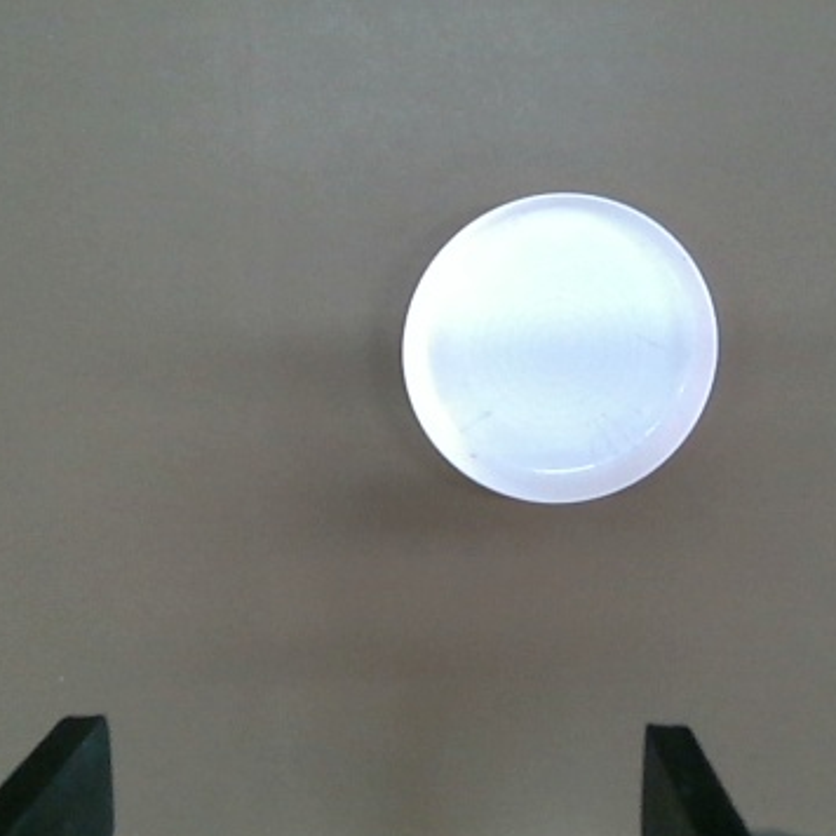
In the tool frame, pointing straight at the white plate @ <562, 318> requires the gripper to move up.
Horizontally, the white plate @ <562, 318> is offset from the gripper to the right.
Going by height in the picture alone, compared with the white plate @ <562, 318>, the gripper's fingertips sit lower.
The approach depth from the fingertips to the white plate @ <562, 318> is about 0.390 m.
